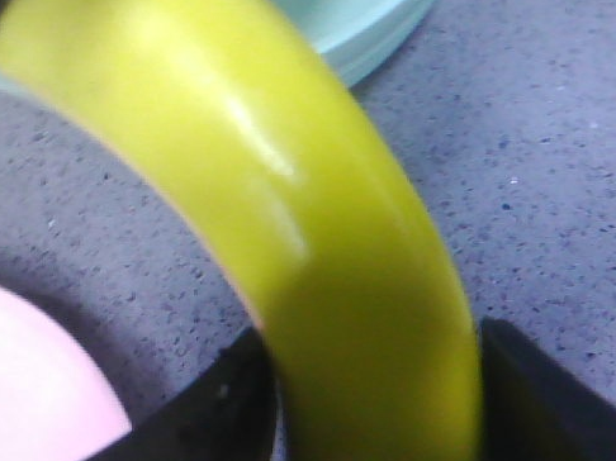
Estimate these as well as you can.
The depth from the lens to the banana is 8.5 centimeters.
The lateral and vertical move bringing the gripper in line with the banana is 3.0 centimeters to the left and 6.4 centimeters up.
